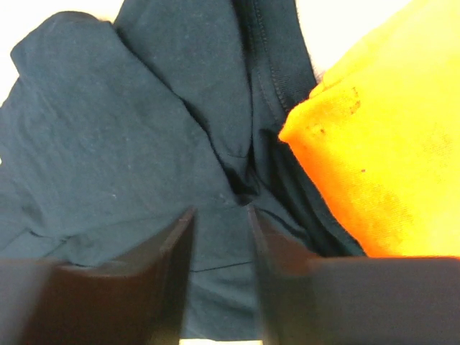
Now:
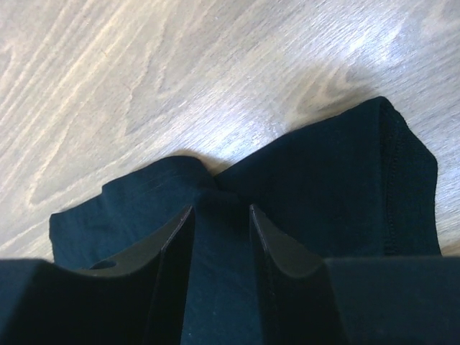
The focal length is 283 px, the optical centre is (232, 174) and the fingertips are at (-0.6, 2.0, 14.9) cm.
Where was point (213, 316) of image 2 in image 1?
[129, 170]
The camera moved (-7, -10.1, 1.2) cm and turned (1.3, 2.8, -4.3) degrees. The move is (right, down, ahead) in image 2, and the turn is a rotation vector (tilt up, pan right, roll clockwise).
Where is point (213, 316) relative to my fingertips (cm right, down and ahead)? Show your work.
Match in image 1: (129, 170)
Lens distortion: small
With the camera's turn undone = (129, 170) rotated by (-1.3, -2.8, 4.3) degrees = (113, 168)
Shift in y = 168 - 316 = -148 px
Pixels from centre = 168 - 174 = -6 px
Depth = (focal length * move down - pixels from centre * move ahead) / shift = (283 * (-10.1) - (-6) * 1.2) / (-148) = (-2858.3 - (-7.2)) / (-148) = -2851.1 / (-148) = 19.3 cm
Right of the camera = (x - centre x) * depth / focal length = (213 - 232) * 19.3 / 283 = -1.3 cm
Down from the camera = (y - centre y) * depth / focal length = (316 - 174) * 19.3 / 283 = 9.7 cm
Offset = (right, down, depth) - fingertips = (-1.3, 9.7, 19.3) - (-0.6, 2.0, 14.9) = (-0.7, 7.7, 4.4) cm
Would closing now pinch that exact spot? no
